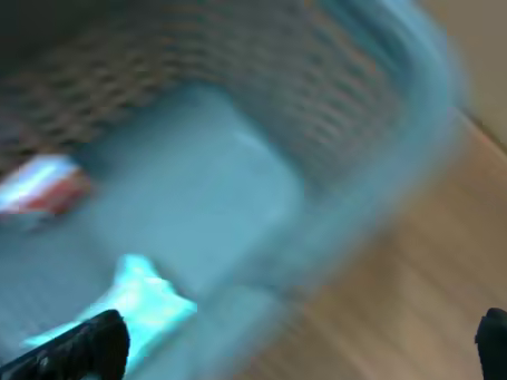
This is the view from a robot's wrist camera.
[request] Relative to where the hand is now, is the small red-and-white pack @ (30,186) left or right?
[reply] Left
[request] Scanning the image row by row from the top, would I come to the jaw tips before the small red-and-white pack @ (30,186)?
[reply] No
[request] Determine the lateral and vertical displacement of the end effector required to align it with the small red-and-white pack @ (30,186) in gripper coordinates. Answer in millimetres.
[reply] 273 millimetres left, 71 millimetres down
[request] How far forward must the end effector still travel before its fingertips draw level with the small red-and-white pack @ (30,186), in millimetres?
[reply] ~255 millimetres
